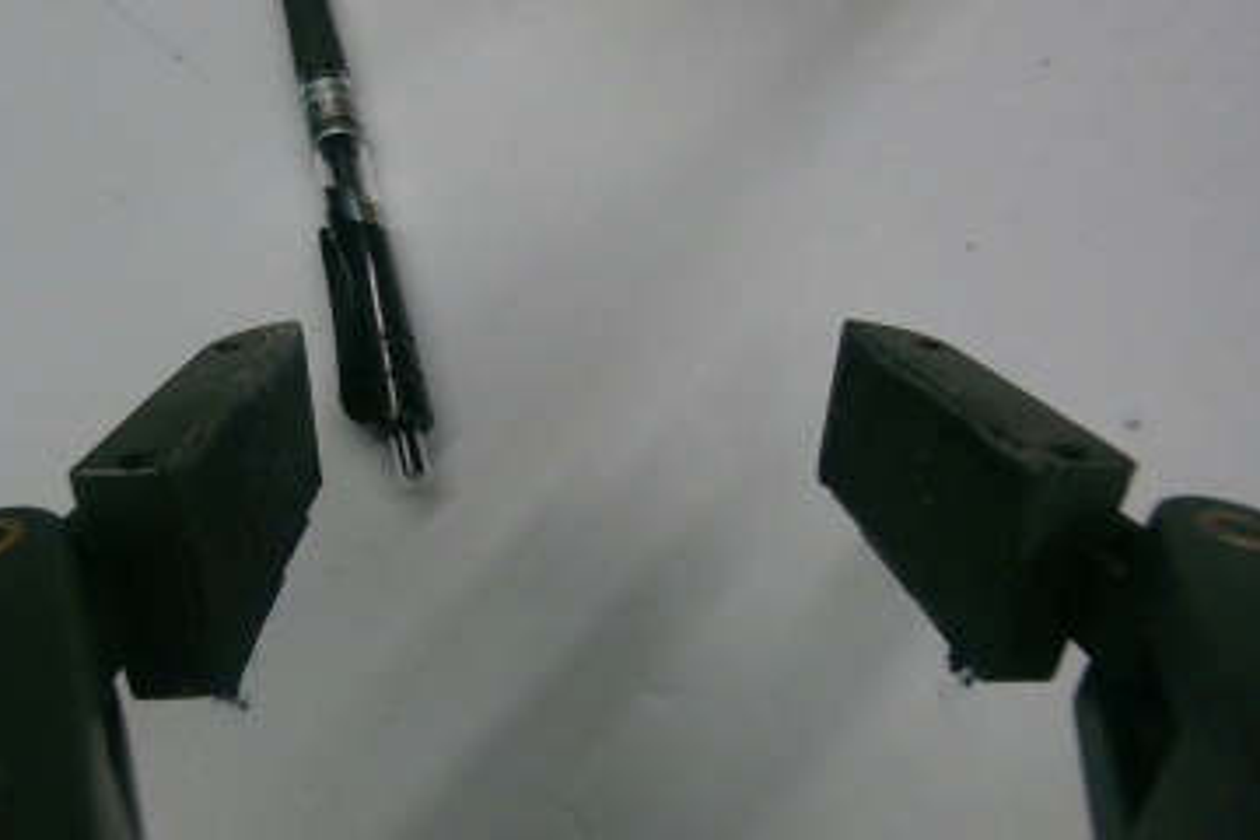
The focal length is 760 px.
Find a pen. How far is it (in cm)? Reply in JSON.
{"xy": [362, 278], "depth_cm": 14.8}
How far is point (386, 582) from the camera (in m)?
0.137
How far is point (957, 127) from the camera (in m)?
0.157
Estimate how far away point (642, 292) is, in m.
0.151
